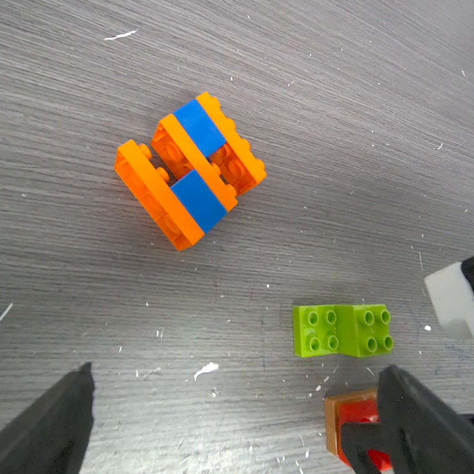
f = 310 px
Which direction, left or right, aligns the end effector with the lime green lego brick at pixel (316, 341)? In this image, the lime green lego brick at pixel (316, 341) sits on the gripper's right.
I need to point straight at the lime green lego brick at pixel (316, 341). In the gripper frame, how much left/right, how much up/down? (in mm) The in-plane displacement from the gripper axis to the lime green lego brick at pixel (316, 341) amounts to 61 mm to the right and 81 mm down.
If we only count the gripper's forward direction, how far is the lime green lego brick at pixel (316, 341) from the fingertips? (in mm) The axial distance from the jaws to the lime green lego brick at pixel (316, 341) is 92 mm.
